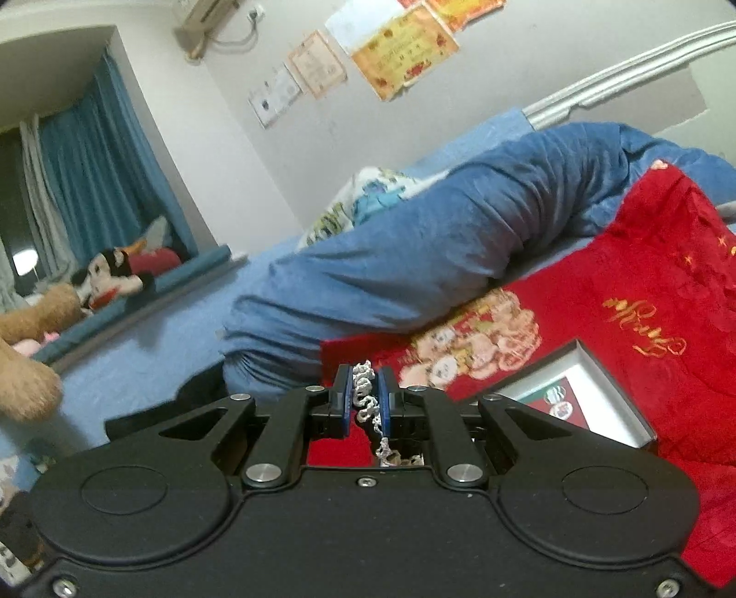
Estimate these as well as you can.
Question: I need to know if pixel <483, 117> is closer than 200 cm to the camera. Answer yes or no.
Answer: yes

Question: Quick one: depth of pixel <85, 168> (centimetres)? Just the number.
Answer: 129

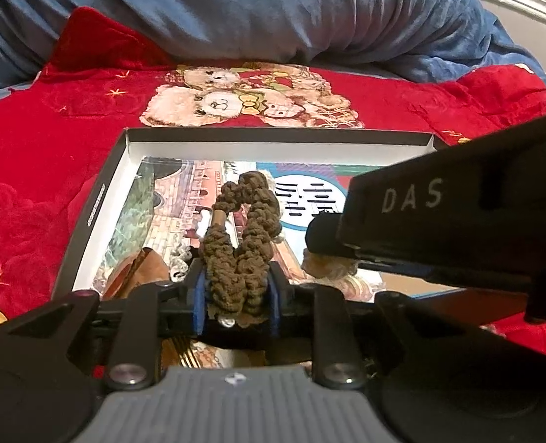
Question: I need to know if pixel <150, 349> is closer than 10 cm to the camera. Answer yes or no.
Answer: yes

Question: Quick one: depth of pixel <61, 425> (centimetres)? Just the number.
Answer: 4

